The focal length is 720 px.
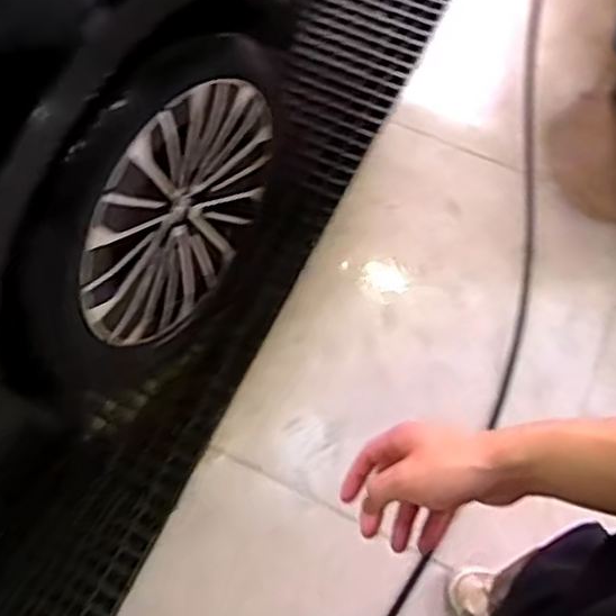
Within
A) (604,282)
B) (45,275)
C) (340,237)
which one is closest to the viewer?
(45,275)

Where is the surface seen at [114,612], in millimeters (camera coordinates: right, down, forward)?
(-316, 506, 1462)

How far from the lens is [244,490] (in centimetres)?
148.8

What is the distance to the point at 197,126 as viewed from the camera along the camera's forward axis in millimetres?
1169

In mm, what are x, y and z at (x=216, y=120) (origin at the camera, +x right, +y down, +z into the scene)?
(-149, -321, 1216)

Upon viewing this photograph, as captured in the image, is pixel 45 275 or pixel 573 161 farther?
pixel 573 161

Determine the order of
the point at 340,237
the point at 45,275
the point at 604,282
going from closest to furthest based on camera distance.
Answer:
1. the point at 45,275
2. the point at 604,282
3. the point at 340,237

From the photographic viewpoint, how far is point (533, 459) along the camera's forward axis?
0.486m

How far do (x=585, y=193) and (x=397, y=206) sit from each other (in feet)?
1.487

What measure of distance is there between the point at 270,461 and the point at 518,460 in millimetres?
1027

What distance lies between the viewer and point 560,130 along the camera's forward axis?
1.555 metres

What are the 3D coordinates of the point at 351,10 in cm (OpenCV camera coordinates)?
(10.6, -74.2, 169.1)

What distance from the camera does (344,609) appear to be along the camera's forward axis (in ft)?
4.686

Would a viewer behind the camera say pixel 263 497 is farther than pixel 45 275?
Yes

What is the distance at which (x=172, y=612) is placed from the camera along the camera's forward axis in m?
1.468

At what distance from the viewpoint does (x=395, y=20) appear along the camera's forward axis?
5.482 feet

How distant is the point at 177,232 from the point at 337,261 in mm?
382

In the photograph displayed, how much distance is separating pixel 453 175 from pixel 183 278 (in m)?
0.584

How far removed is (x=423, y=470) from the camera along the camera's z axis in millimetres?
518

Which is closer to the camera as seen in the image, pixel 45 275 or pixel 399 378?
pixel 45 275

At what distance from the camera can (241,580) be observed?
57.90 inches

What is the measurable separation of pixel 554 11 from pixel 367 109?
1.662ft

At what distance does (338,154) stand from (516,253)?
1.506ft
